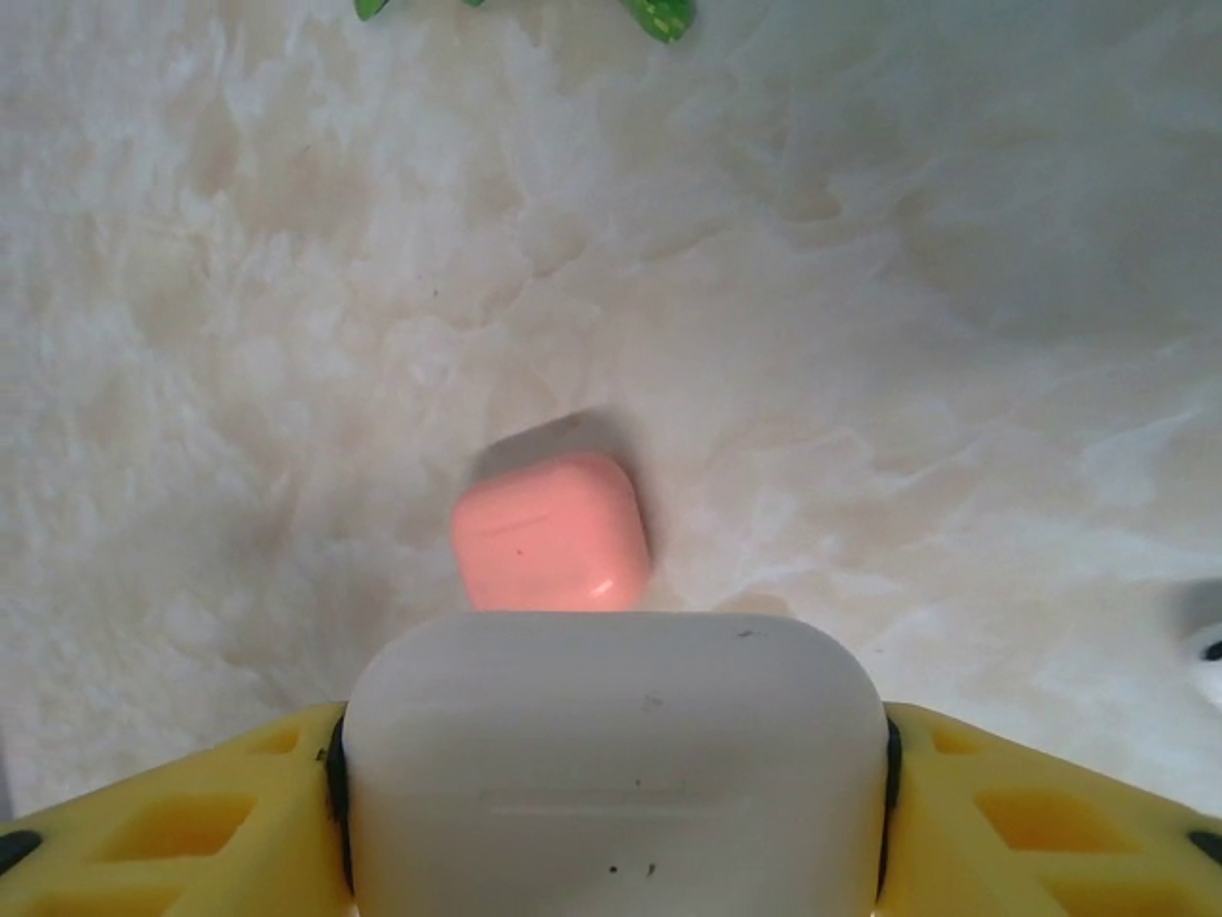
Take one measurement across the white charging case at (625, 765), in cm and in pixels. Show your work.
True span ≈ 5.6 cm
Endpoints: (348, 765), (884, 765)
Apparent span = 884 − 348 = 536 px
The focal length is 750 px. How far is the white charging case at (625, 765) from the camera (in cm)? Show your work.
Depth = focal length × true span / apparent span = 750 × 5.6 / 536 = 7.8 cm
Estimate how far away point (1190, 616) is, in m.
0.140
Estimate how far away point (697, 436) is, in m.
0.192
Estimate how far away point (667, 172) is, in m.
0.191
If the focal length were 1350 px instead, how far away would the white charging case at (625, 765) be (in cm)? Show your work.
Depth = focal length × true span / apparent span = 1350 × 5.6 / 536 = 14.1 cm
